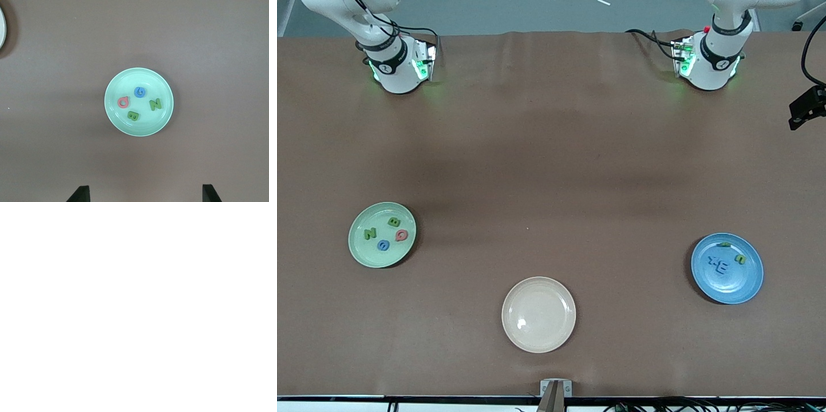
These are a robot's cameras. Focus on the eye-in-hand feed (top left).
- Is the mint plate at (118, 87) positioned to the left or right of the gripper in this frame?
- I'd say left.
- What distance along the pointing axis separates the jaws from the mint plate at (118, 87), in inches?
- 15.9 in or so.
